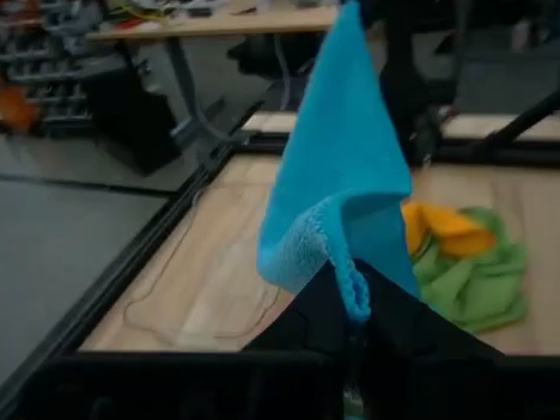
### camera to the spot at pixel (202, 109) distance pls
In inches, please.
125.4 in

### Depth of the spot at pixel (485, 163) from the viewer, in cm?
68.1 cm

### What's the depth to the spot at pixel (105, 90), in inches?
93.6 in

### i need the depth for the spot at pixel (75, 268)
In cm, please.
206.0 cm

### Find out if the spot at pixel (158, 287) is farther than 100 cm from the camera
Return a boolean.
false

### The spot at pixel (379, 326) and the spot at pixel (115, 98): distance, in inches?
104.1 in

